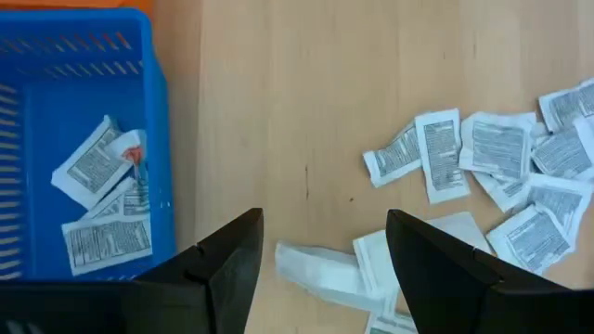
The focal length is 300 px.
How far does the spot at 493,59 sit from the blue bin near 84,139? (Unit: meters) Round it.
0.29 m.
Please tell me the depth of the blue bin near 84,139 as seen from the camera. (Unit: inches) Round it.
8 in.
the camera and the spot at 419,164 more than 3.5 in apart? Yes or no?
Yes.
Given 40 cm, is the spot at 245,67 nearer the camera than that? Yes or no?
Yes.
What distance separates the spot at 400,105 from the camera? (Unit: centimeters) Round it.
21 cm.
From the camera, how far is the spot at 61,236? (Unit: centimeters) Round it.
19 cm.
